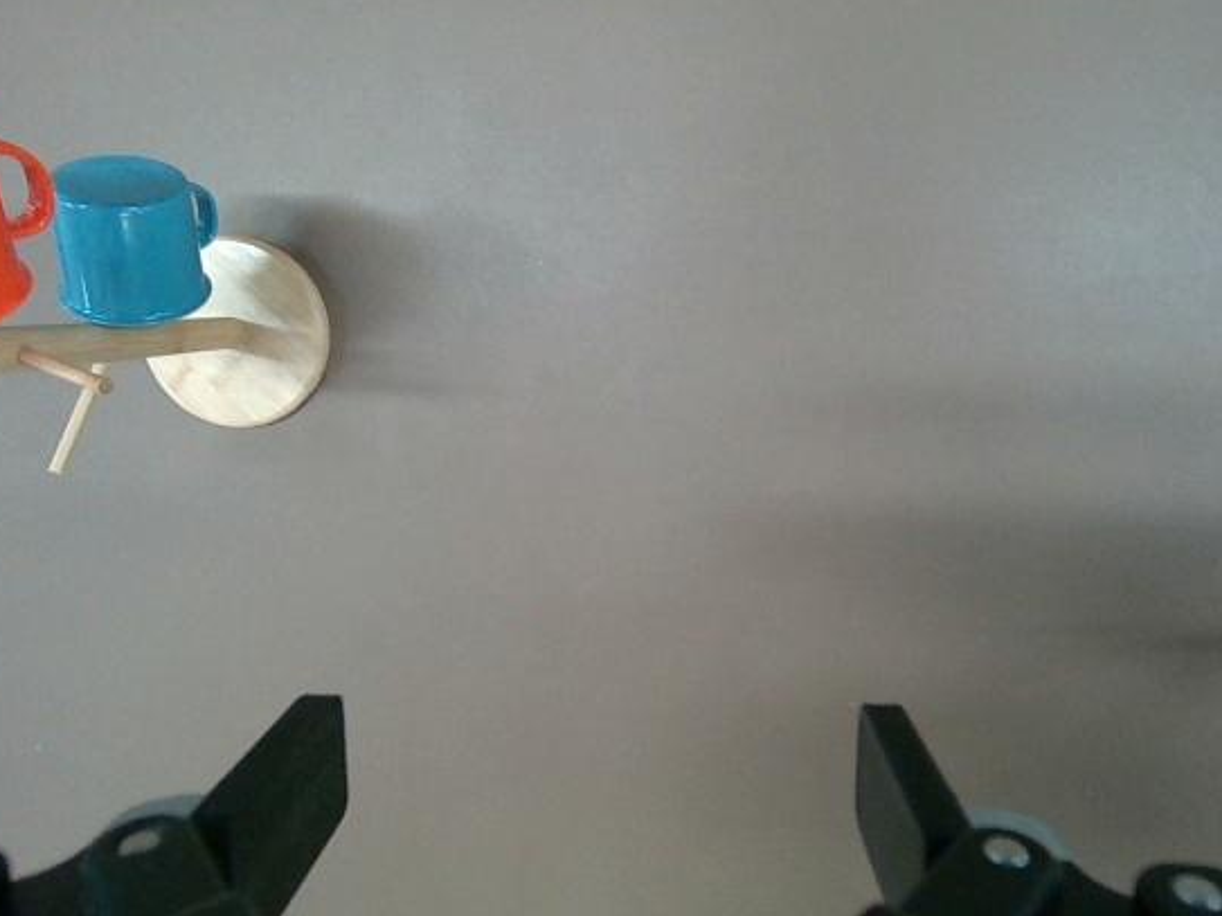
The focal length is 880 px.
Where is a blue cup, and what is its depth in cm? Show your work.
Pixel: (133, 221)
Endpoints: (135, 156), (135, 325)
Size in pixels = 325 - 156 = 169 px
True size ~ 9.1 cm
Distance from the camera = focal length * true size / size in pixels = 880 * 9.1 / 169 = 47.4 cm
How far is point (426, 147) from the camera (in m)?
0.58
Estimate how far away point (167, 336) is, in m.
0.51
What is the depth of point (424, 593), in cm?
62.6
